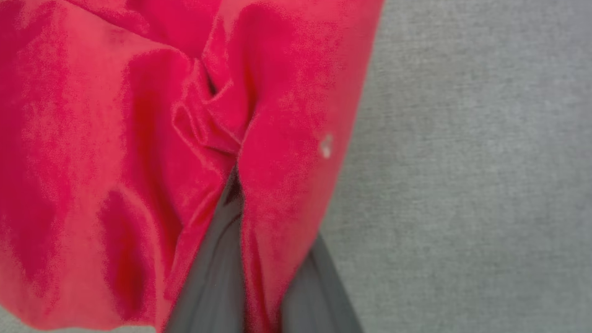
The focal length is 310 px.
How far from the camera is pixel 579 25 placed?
0.440 feet

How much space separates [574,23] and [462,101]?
58mm

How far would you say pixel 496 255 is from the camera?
0.140m

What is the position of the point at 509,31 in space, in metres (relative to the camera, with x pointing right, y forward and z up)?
(0.091, 0.135, 0.058)

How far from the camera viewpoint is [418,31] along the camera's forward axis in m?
0.134

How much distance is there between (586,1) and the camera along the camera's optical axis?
13.4cm

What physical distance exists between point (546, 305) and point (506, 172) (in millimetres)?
58

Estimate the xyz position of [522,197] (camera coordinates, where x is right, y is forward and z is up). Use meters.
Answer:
(0.095, 0.139, -0.013)

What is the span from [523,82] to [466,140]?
0.034m

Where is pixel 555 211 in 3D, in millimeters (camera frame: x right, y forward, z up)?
(108, 138, -18)

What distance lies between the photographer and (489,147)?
0.452 ft

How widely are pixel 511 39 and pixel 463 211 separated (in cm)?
7.6

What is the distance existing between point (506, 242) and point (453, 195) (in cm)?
2.9

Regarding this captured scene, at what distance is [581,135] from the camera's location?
0.136 meters

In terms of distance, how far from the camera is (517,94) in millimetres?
136

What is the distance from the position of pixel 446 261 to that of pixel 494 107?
6.9 cm

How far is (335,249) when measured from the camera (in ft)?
0.469

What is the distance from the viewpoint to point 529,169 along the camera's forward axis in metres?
0.138
